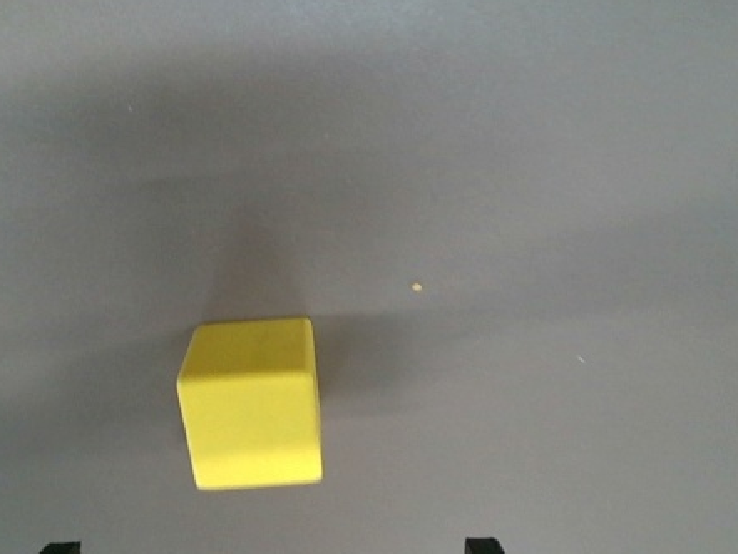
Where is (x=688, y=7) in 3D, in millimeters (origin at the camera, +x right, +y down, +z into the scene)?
(114, -96, 246)

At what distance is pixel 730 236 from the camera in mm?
279

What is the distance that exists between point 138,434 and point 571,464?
0.207 m

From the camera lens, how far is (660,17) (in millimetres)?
247

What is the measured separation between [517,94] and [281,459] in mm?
165

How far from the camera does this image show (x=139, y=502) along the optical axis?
30.5 centimetres

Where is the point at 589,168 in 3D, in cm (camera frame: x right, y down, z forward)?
(8.6, -4.2, 26.4)

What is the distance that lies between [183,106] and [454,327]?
14.3 centimetres

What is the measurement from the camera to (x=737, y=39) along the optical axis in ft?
0.826

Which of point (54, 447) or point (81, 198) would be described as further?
point (54, 447)

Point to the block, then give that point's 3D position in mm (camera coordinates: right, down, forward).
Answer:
[255,402], at (-43, 47, 238)

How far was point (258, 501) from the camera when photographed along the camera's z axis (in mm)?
310

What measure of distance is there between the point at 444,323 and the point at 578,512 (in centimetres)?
12.9

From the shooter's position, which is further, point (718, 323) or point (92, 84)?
point (718, 323)

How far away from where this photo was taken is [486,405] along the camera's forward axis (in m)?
0.300

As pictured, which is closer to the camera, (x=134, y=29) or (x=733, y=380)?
(x=134, y=29)

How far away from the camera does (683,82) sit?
25.6 centimetres

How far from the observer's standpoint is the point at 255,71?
24.1 cm
